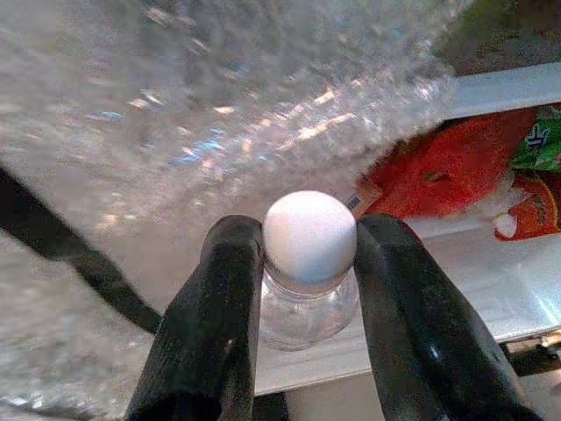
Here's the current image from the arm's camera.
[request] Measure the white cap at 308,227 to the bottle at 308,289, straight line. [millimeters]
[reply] 16
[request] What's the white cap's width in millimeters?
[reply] 24
